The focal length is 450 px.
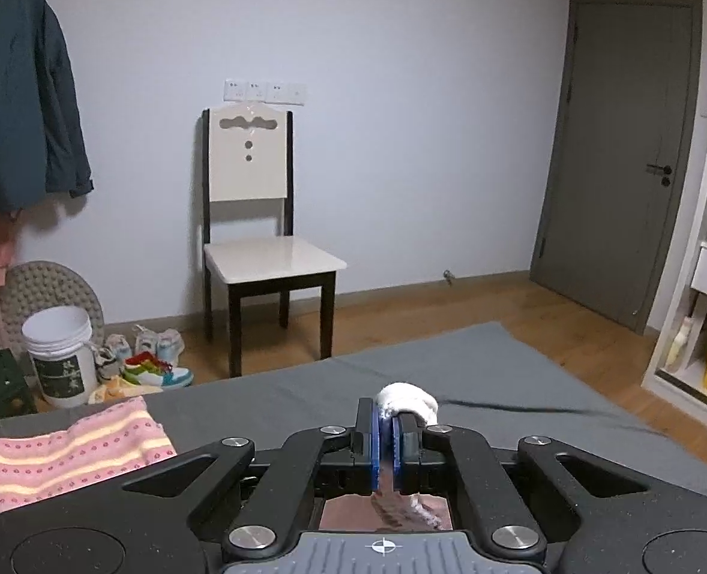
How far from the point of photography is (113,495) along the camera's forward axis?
65mm

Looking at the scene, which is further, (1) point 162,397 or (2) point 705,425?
(2) point 705,425

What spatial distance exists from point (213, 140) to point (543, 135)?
1919 millimetres

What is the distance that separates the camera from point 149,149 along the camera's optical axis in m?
1.477

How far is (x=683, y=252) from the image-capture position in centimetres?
187.1

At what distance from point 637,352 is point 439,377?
176.3 centimetres

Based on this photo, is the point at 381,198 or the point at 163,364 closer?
the point at 163,364

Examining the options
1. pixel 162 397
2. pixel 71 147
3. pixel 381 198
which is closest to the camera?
pixel 162 397

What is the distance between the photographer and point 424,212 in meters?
2.207

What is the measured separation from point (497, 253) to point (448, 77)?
1090mm

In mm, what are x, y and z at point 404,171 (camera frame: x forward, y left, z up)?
(2063, -233, 541)

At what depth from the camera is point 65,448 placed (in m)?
0.454

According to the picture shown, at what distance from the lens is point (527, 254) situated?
107.31 inches

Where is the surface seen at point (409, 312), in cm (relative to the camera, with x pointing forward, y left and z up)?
(216.0, -26.6, -12.1)

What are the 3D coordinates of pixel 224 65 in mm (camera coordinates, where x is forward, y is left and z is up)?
(1495, 490, 828)

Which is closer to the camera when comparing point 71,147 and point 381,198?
point 71,147

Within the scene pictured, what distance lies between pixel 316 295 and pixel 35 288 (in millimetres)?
1241

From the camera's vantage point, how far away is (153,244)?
1.620 metres

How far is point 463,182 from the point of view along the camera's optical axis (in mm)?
2264

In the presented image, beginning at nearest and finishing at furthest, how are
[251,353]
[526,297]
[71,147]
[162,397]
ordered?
1. [162,397]
2. [71,147]
3. [251,353]
4. [526,297]

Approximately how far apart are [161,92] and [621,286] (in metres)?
2.448

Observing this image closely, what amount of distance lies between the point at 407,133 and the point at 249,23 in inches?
34.69

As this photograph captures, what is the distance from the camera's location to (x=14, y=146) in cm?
93.9
